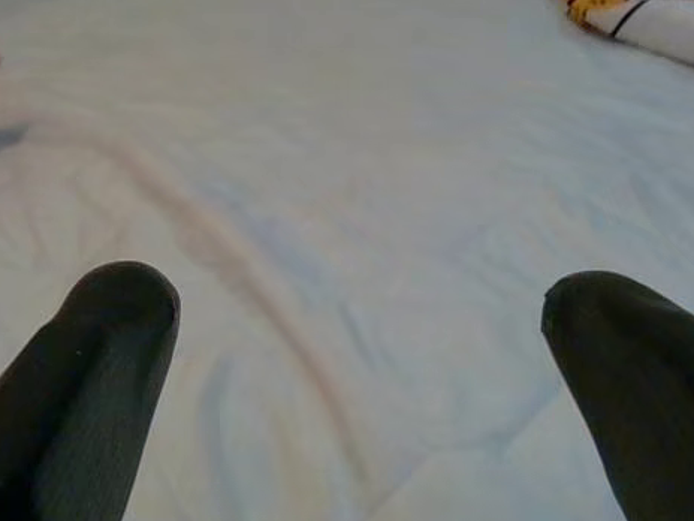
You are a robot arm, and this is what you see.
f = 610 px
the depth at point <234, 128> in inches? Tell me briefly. 19.8 inches or so.
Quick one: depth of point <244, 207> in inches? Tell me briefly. Looks like 16.3 inches.
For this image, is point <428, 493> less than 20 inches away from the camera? Yes.
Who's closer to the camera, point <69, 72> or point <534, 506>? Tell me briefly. Closer: point <534, 506>
